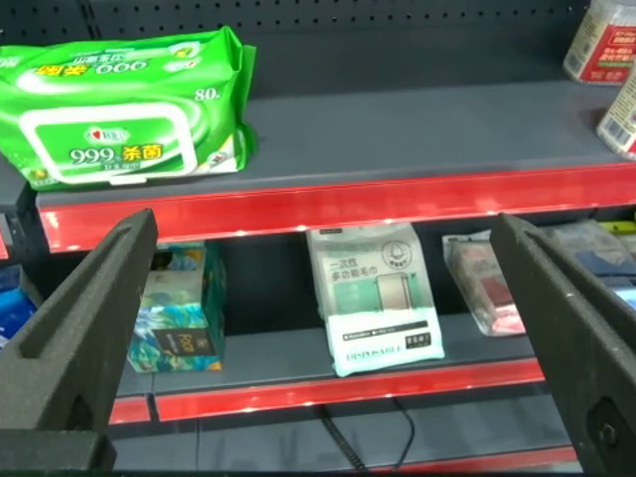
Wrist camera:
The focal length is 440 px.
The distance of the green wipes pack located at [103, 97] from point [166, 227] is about 11.5 cm.
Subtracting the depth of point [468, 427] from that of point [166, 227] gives -66.1 cm.
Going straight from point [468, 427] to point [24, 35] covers 111.9 cm.
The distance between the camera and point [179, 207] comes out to 36.1 cm.
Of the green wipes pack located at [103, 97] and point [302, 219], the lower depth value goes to the green wipes pack located at [103, 97].
